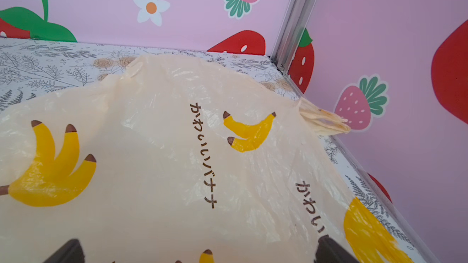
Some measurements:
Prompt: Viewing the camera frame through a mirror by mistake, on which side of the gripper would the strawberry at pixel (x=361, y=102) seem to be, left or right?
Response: Left.

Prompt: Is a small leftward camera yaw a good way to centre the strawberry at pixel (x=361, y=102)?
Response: No.

